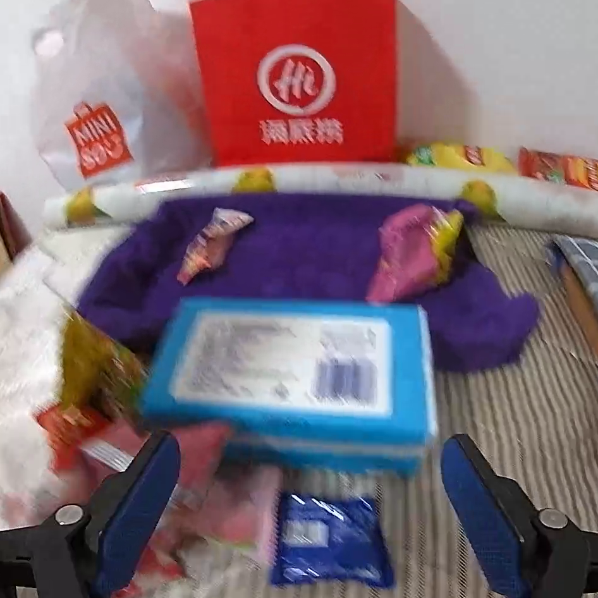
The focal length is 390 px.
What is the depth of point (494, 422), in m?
0.238
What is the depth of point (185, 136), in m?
0.441
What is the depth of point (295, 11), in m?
0.309
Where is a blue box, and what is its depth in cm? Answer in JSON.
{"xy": [296, 371], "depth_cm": 20.4}
